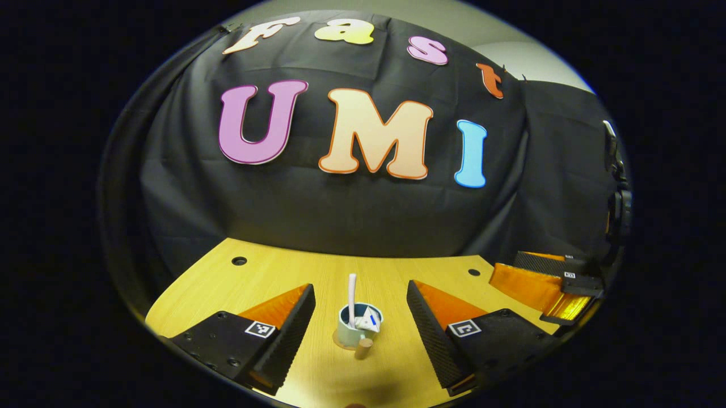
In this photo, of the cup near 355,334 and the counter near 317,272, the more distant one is the counter.
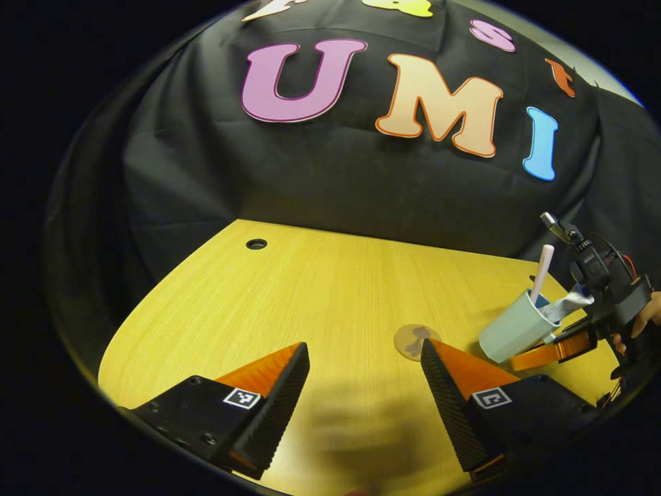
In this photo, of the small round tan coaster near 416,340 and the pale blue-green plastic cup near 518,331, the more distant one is the small round tan coaster.
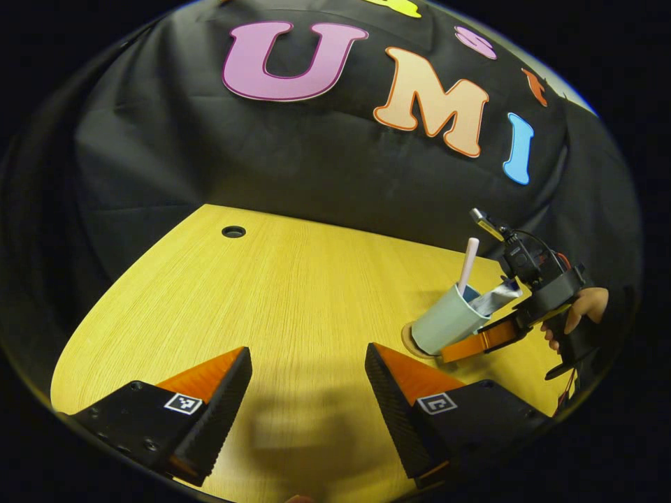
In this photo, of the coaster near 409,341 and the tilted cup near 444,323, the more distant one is the coaster.
